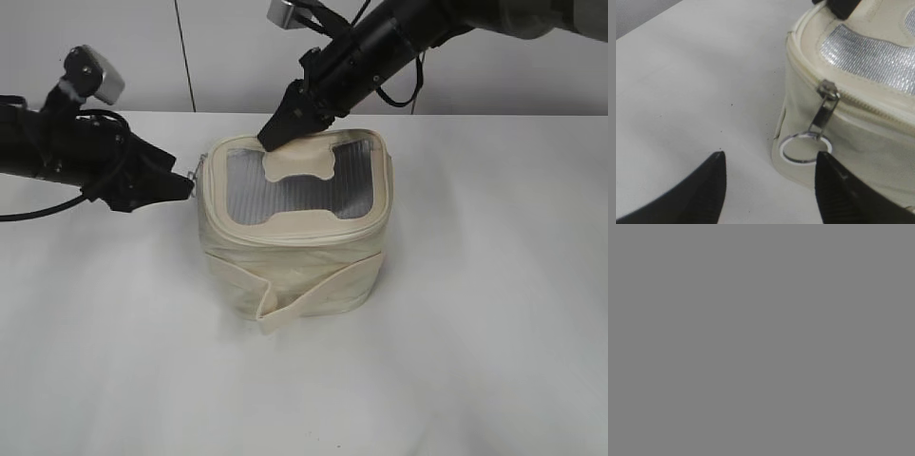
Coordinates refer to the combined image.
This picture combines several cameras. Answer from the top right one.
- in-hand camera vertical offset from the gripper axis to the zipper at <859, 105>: up 0.040 meters
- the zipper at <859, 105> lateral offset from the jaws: right 0.038 meters
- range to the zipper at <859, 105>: 0.100 meters
